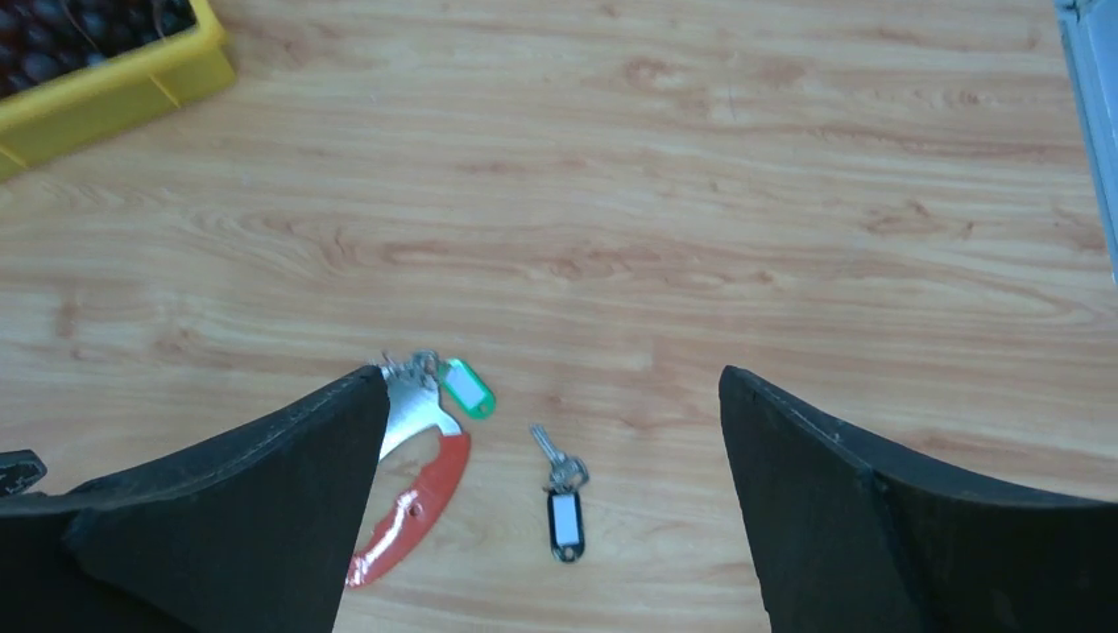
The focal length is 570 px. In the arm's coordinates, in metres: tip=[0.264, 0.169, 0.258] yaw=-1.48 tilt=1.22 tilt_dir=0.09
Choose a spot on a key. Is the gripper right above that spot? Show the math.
Key: pixel (560, 482)
Where the gripper would land: (549, 464)
Error right in the picture ≈ 0.008 m
Error up in the picture ≈ -0.012 m
Picture right, in the arm's axes = (cos(yaw), sin(yaw)) = (cos(-1.48), sin(-1.48)) = (0.091, -0.996)
Picture up, in the arm's axes = (-sin(yaw), cos(yaw)) = (0.996, 0.091)
Move = error right × picture right + error up × picture up = 0.008 × (0.091, -0.996) + (-0.012) × (0.996, 0.091) = (-0.011, -0.009) m
Goal = tip + move = (0.264, 0.169) + (-0.011, -0.009) = (0.253, 0.160) m
Length of the move = √((-0.011)² + (-0.009)²) = 0.014 m
Lined up (within 0.02 m)? 0.014 < 0.02, so yes
